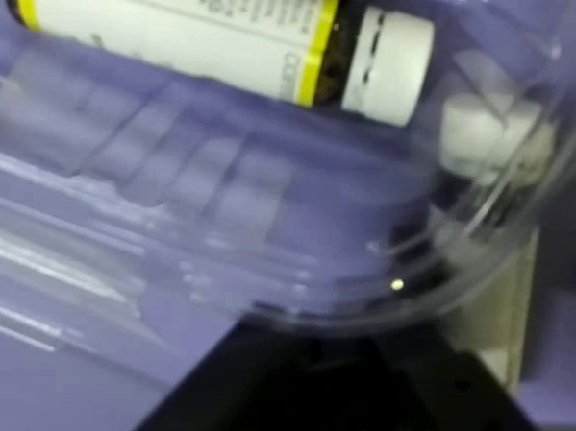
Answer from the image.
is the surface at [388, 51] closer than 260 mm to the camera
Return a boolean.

true

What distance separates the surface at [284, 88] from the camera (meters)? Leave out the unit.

0.14

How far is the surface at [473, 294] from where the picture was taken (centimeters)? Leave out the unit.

14

